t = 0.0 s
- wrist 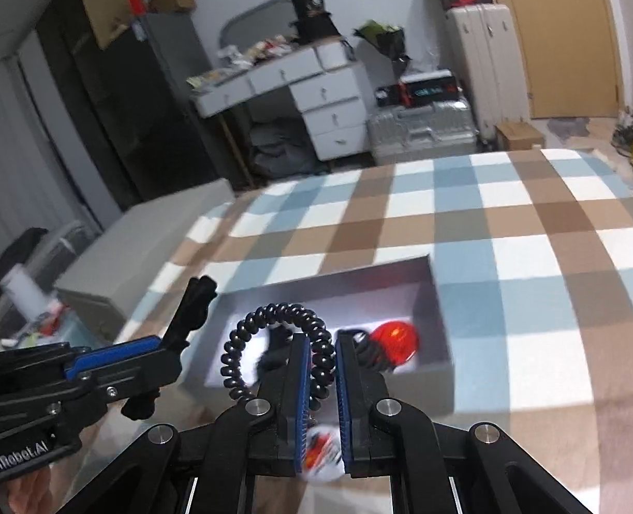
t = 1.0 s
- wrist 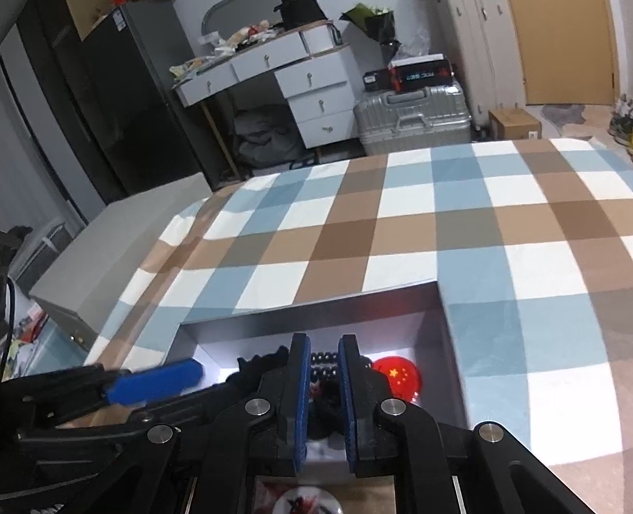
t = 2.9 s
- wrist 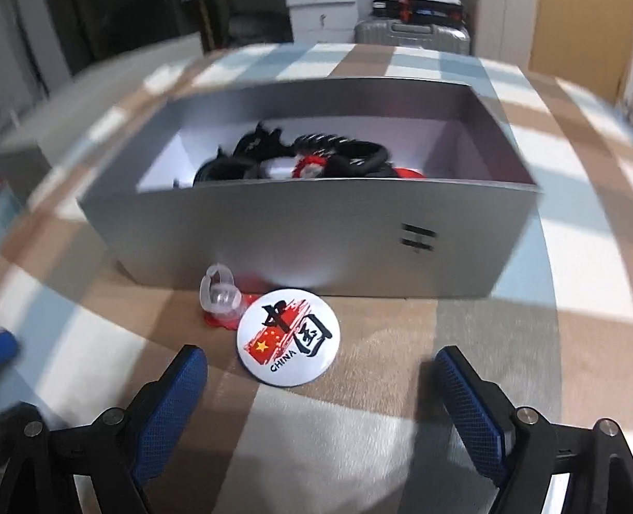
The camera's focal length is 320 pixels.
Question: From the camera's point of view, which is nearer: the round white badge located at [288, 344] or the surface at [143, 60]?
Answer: The round white badge located at [288, 344].

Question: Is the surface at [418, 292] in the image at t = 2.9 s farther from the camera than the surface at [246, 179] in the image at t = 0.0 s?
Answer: Nope.

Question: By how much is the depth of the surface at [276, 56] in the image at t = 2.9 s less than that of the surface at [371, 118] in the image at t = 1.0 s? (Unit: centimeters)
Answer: 81.2 cm.

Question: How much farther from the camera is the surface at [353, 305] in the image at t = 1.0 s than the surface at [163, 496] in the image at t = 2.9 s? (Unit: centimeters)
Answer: 9.4 cm.

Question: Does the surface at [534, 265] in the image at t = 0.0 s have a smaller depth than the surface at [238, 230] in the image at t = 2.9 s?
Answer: Nope.

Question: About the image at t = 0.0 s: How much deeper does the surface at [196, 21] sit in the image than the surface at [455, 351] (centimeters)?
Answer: ~147.3 cm.

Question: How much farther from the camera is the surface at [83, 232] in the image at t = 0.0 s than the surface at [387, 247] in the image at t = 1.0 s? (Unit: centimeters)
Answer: 113.1 cm.

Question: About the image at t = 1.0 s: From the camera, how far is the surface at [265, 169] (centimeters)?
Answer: ~184.3 cm.

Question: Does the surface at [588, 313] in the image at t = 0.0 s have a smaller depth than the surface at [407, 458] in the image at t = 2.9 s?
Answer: Nope.

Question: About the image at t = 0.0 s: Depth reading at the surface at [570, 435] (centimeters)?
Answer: ~12.8 cm.

